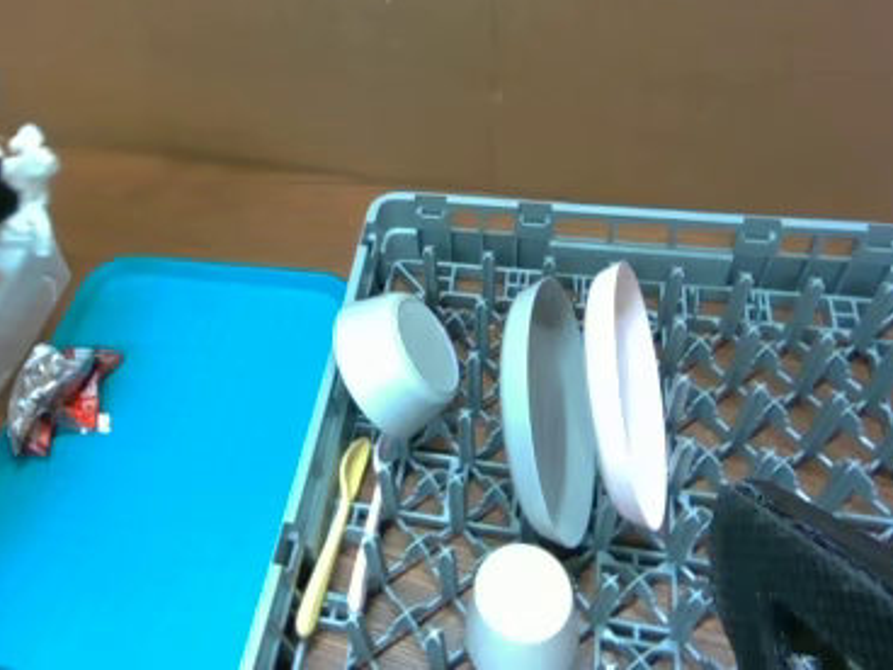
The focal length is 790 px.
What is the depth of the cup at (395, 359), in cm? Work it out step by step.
True size: about 10.3 cm
Edges: (366, 300), (427, 422)
Apparent size = sqrt((427 - 366)^2 + (422 - 300)^2) = 136 px
Depth = focal length * true size / apparent size = 790 * 10.3 / 136 = 59.8 cm
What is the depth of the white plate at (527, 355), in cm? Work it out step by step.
True size: about 16.6 cm
Edges: (533, 286), (558, 542)
Apparent size = sqrt((558 - 533)^2 + (542 - 286)^2) = 257 px
Depth = focal length * true size / apparent size = 790 * 16.6 / 257 = 51.0 cm
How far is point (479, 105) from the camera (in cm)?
79.0
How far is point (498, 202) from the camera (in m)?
0.71
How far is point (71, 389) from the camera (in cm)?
72.7
